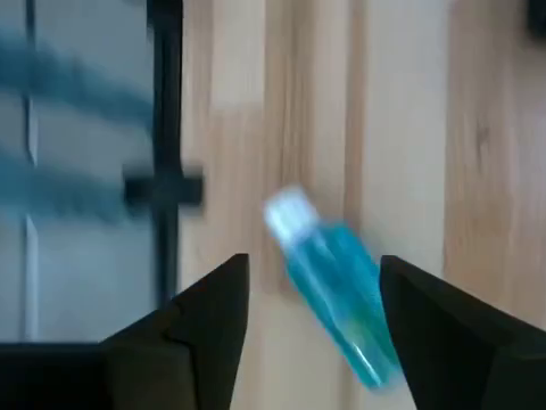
Operator: Not the pixel distance, the real one: how far is the surface at <367, 58> from the white cap at pixel <290, 216>?
(A) 8.1cm (B) 5.5cm
Robot: A
Operator: From where the camera sits, does the white cap at pixel <290, 216> lie nearer than the surface at <468, 245>?
(A) No (B) Yes
Robot: A
Operator: Estimate depth: the surface at <423, 391>.
(A) 5.5cm (B) 7.8cm
Robot: B
Operator: Taking depth into account, what's the distance between the surface at <395, 106> and the surface at <485, 278>?
(A) 8.2cm (B) 5.1cm
Robot: A
Operator: Judging from the image, how far is the surface at <423, 391> from the surface at <468, 245>?
(A) 9.0cm (B) 5.1cm (C) 2.9cm (D) 16.0cm
Robot: A
Operator: Distance from camera: which is greater, the surface at <196, 172> or the surface at <367, 58>?
(A) the surface at <196, 172> (B) the surface at <367, 58>
Robot: A
Operator: Depth of the surface at <485, 278> from the viewer?
(A) 27.1cm (B) 14.8cm (C) 8.1cm
Robot: B
Operator: camera to the surface at <395, 106> distance pls
(A) 29.2cm (B) 16.3cm
Robot: B
